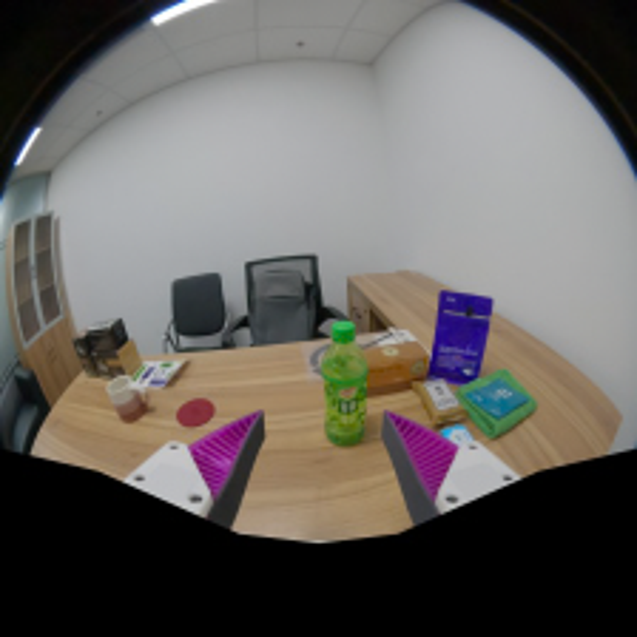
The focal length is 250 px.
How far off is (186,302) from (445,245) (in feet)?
4.999

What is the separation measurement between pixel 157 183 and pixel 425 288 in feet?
6.097

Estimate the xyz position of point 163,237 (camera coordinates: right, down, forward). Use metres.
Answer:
(-1.115, -0.567, 1.445)

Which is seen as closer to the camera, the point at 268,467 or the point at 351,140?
the point at 268,467

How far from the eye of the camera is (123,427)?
0.365m

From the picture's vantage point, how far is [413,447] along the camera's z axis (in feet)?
0.320

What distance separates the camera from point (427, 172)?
105.4cm

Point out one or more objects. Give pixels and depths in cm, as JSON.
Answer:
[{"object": "wooden table", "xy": [285, 484], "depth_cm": 29.6}]

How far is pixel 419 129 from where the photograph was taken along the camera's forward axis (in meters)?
0.973

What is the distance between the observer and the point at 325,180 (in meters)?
1.464

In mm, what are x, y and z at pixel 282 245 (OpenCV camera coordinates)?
(-247, -473, 1596)

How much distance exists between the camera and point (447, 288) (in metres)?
1.070

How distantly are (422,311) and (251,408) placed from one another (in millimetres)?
664

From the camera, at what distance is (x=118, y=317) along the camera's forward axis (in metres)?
1.588

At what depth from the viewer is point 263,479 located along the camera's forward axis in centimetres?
30.5

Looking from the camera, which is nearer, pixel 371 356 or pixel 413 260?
pixel 371 356

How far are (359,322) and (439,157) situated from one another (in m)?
0.954
